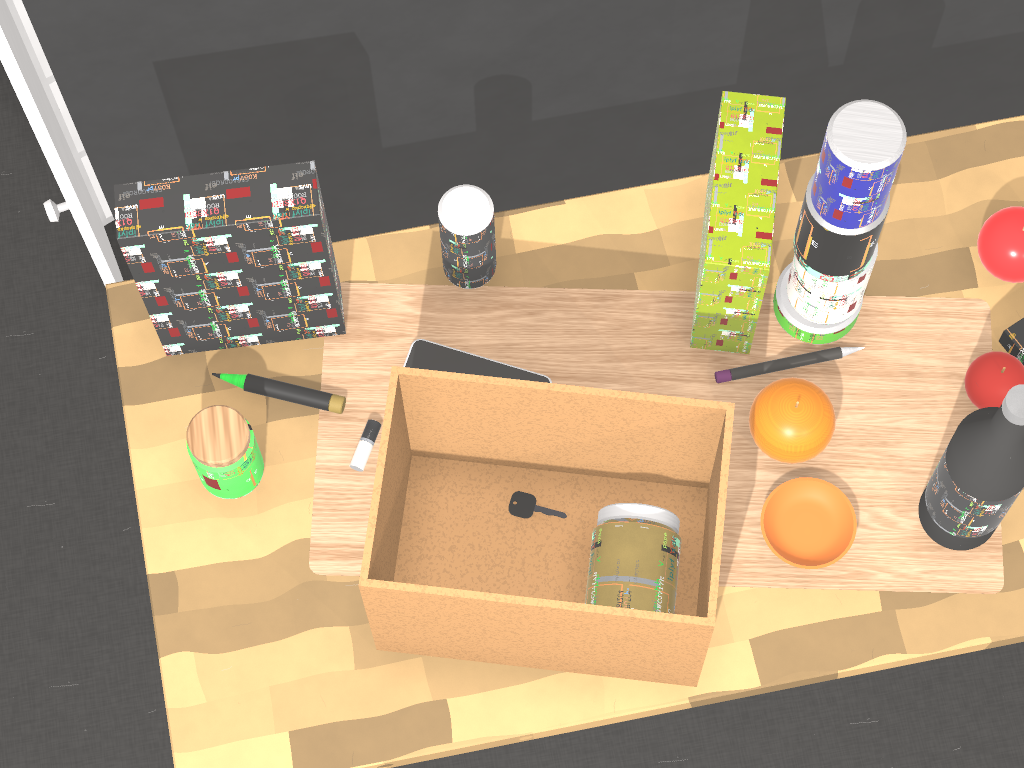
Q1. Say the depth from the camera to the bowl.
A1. 2.07 metres.

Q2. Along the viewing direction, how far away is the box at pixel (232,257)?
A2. 1.95 metres.

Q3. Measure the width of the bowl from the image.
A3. 0.09 metres.

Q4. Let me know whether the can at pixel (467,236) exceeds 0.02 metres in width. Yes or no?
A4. Yes.

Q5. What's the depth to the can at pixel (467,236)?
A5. 2.04 metres.

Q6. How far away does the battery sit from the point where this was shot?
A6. 2.09 metres.

